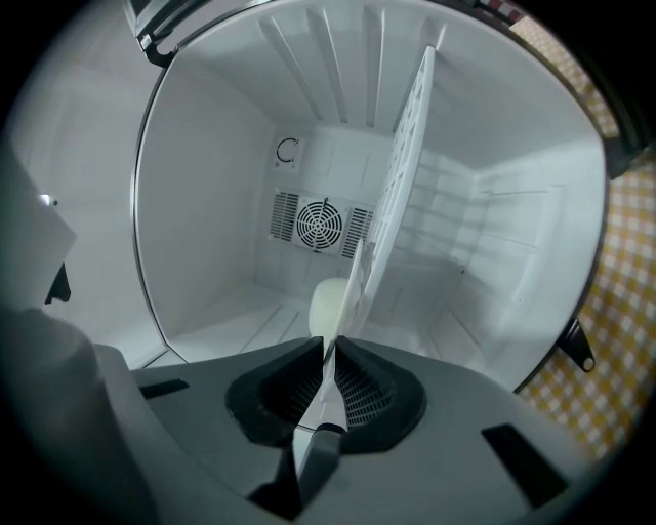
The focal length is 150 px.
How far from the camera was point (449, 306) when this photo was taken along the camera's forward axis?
212 mm

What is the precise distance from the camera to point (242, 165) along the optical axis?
0.206m

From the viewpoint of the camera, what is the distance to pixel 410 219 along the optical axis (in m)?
0.234

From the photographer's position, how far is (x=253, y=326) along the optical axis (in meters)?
0.237

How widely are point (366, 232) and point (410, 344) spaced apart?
0.777ft

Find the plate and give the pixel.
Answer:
[328, 306]

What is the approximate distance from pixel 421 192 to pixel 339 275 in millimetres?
202

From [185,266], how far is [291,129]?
0.915 ft

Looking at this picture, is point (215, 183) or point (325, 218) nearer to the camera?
point (215, 183)

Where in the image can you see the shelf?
[400, 186]

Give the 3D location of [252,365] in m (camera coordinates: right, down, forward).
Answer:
(-0.034, 0.047, 0.059)

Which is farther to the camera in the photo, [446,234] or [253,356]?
[446,234]

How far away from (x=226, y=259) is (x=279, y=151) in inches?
8.55

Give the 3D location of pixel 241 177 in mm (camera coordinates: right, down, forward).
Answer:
(-139, -137, 215)

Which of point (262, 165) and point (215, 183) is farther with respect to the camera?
point (262, 165)

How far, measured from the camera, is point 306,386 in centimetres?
8.3

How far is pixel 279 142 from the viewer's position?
235 millimetres

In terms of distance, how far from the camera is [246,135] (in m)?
0.185

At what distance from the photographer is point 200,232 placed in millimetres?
181
